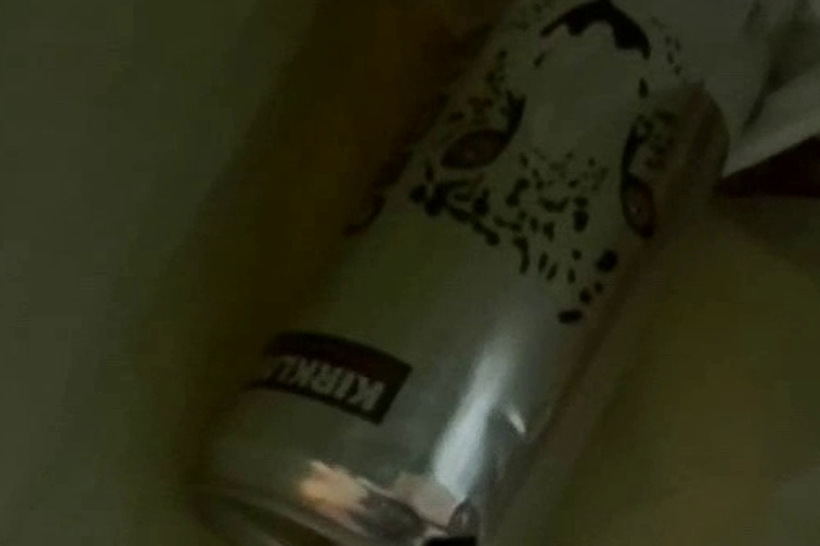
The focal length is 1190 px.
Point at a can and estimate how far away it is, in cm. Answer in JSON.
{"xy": [390, 413], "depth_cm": 18.2}
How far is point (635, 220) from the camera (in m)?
0.206
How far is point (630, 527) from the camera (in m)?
0.218
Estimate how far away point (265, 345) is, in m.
0.212
